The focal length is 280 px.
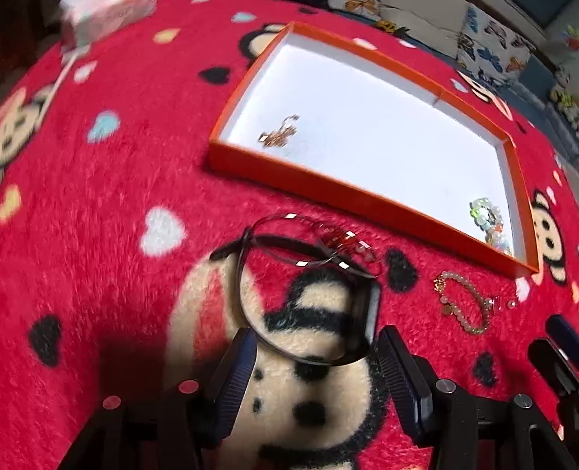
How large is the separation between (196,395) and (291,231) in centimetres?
11.8

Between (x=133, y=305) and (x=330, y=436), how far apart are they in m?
0.134

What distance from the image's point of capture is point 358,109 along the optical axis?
0.232m

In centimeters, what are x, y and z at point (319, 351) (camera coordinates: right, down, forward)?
(1.6, 6.5, 14.7)

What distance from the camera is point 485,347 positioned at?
171 millimetres

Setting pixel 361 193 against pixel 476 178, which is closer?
pixel 361 193

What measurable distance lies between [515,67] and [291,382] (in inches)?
86.90

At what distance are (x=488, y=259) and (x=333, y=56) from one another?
0.253 m

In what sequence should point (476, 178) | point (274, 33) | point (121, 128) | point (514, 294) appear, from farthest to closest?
point (274, 33), point (476, 178), point (514, 294), point (121, 128)

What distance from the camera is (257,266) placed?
0.160m

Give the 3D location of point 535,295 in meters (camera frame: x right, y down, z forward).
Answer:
(0.265, 0.059, 0.207)

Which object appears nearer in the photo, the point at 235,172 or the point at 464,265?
the point at 235,172

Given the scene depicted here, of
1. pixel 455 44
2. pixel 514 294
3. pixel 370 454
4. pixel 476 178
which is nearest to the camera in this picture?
pixel 370 454

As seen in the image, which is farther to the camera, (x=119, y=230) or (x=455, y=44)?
(x=455, y=44)

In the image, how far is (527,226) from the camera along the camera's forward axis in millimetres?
212

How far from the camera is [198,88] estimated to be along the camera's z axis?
0.684ft

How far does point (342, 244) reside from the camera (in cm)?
17.5

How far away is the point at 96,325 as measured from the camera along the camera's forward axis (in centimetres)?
12.6

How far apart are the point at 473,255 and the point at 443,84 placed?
27.5cm

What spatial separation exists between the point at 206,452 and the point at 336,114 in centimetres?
26.2

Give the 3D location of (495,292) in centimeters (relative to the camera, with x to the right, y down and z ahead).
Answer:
(18.4, 4.9, 19.5)

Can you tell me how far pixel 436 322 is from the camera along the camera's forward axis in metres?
0.171

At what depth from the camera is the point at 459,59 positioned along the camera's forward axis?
1215 millimetres
